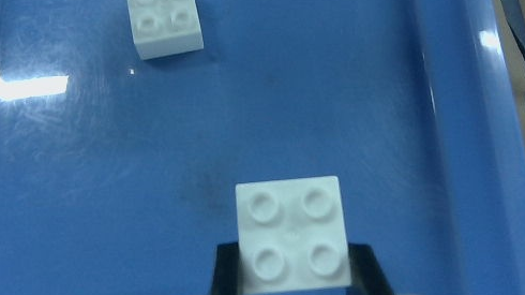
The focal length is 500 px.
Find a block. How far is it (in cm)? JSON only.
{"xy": [291, 229], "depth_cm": 14.4}
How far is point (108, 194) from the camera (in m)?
0.224
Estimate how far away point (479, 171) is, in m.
0.219
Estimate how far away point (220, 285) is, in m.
0.125
